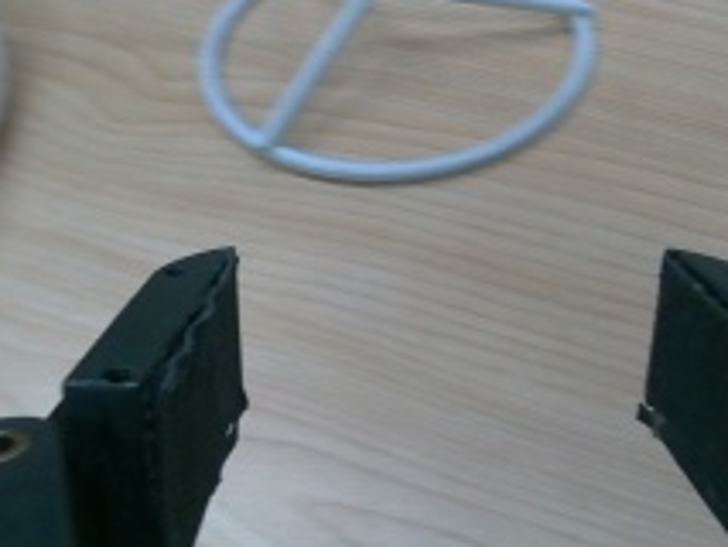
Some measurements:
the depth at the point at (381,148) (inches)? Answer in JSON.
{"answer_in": 9.0}
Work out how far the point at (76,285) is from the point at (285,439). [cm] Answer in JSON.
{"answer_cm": 8.1}
